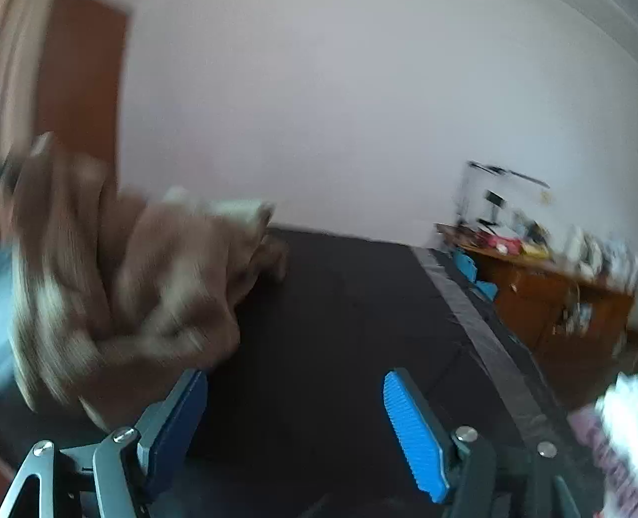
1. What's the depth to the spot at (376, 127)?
61.1 inches
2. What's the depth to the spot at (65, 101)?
45.3 inches
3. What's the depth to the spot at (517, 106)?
52.9 inches
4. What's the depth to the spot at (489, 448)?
2.5 inches
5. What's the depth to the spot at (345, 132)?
62.4 inches
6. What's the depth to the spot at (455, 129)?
58.4 inches
